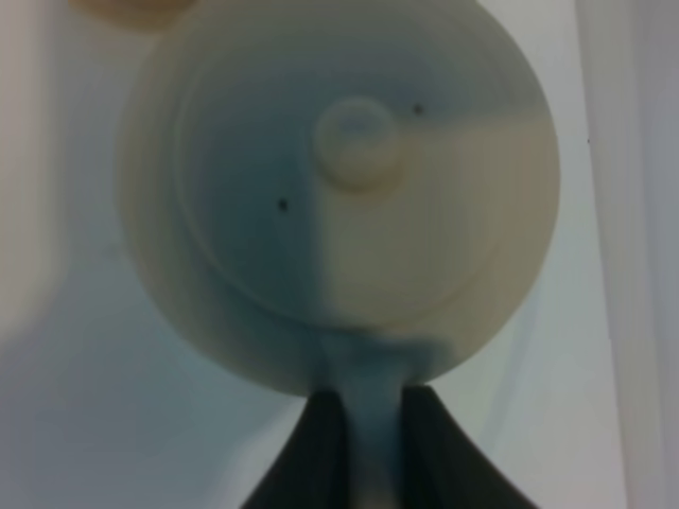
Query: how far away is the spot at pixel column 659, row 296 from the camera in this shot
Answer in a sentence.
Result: Looking through the camera, the spot at pixel column 659, row 296 is about 34.5 centimetres away.
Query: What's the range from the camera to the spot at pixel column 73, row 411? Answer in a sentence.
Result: The range from the camera to the spot at pixel column 73, row 411 is 17.8 centimetres.
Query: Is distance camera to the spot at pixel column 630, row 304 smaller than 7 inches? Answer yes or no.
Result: no
